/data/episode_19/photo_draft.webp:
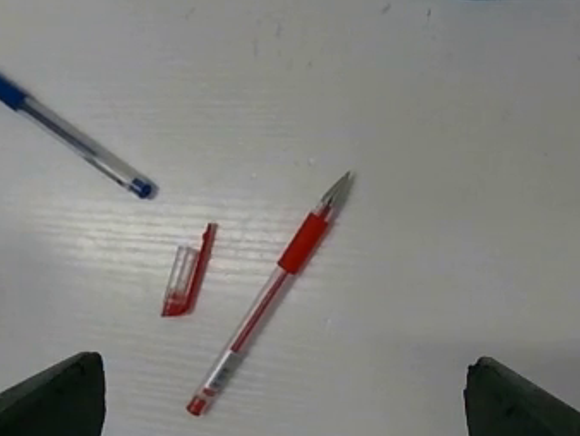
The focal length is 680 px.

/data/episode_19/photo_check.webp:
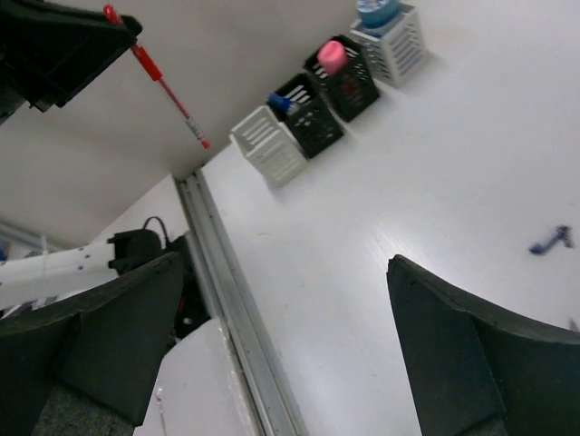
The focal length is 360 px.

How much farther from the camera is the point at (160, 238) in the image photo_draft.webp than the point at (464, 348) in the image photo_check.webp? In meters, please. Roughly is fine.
0.26 m.
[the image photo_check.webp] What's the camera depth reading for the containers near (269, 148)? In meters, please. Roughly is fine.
0.58 m.
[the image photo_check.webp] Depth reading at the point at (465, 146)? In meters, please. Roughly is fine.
0.51 m.
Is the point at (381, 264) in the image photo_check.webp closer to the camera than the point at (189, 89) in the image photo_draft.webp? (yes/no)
No.
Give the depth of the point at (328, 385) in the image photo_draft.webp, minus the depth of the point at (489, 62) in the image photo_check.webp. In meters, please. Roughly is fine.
-0.25 m.
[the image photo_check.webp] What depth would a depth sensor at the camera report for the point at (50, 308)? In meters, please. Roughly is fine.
0.09 m.
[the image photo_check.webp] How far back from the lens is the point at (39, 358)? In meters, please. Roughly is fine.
0.07 m.
